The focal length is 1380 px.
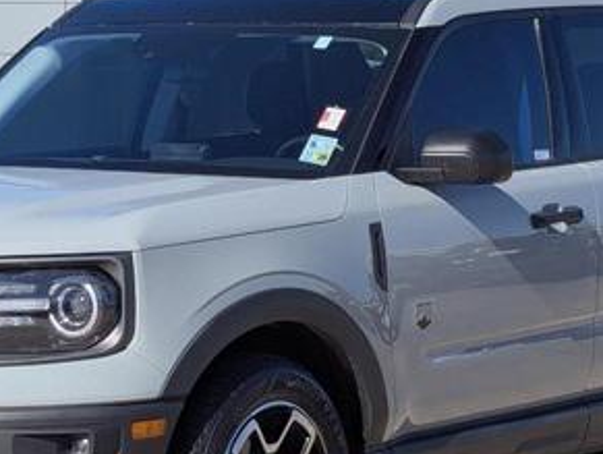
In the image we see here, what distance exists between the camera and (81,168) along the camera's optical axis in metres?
4.58

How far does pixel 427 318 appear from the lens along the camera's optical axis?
14.7 ft

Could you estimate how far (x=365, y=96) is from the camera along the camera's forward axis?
4615 millimetres

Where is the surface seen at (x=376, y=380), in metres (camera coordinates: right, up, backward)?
(0.23, -0.48, -4.31)

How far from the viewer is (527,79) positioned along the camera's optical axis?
5.18 metres

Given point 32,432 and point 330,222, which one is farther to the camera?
point 330,222

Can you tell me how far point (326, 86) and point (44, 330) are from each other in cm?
154

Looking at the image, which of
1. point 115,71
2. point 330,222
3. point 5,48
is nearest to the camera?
point 330,222

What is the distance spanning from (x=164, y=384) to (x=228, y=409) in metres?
0.27

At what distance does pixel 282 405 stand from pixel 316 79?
1.24m

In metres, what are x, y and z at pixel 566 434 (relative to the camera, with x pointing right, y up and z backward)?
(0.95, -0.74, -5.04)

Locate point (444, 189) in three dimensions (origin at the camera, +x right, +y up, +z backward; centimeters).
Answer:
(47, 12, -461)

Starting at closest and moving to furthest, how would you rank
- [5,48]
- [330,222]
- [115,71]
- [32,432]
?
[32,432]
[330,222]
[115,71]
[5,48]

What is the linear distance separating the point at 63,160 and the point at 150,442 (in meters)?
1.41

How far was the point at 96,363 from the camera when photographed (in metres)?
3.61

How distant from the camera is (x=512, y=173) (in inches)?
188

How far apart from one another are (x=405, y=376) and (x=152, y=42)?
168 cm

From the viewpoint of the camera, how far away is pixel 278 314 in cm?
400

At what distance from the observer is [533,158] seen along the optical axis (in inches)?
200

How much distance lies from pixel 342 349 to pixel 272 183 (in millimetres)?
550

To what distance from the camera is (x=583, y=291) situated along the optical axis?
5.04 meters

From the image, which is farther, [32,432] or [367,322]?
[367,322]
